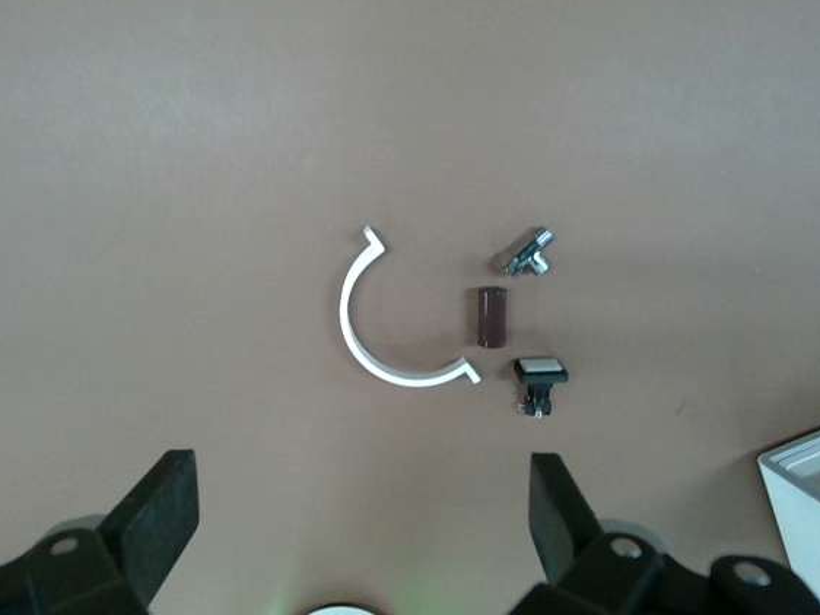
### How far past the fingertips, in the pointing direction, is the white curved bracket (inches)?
16.8 inches

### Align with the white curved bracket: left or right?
Right

